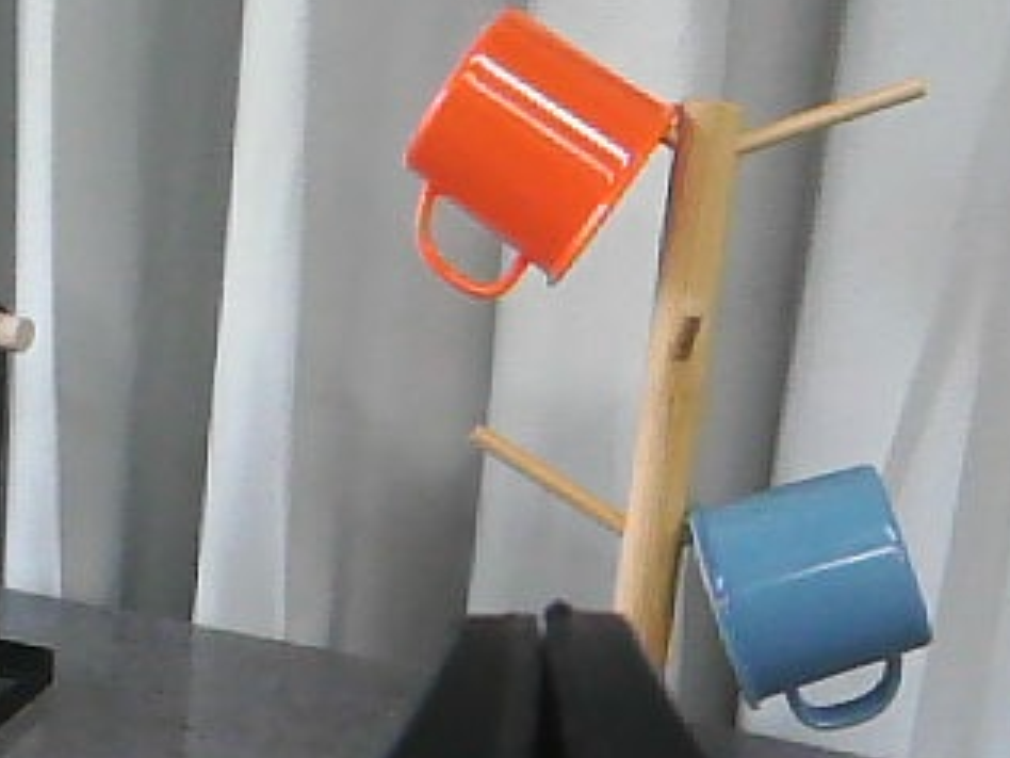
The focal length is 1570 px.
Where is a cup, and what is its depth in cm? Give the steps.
Pixel: (535, 135)
Edges: (433, 106), (601, 222)
Apparent span = √((601 − 433)² + (222 − 106)²) = 204 px
Real span ≈ 6.7 cm
Depth = focal length × real span / apparent span = 1570 × 6.7 / 204 = 51.6 cm
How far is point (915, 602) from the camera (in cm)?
53.4
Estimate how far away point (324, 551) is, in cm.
76.3
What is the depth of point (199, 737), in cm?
66.0
